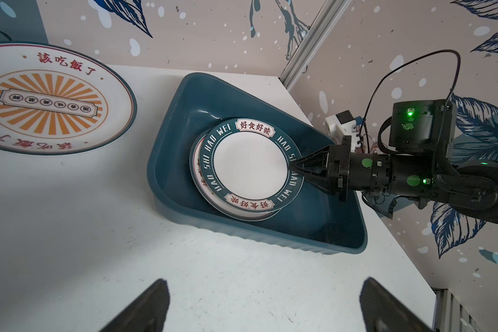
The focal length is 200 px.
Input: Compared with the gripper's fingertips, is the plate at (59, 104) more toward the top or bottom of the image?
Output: top
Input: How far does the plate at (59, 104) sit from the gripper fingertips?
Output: 34.3 cm
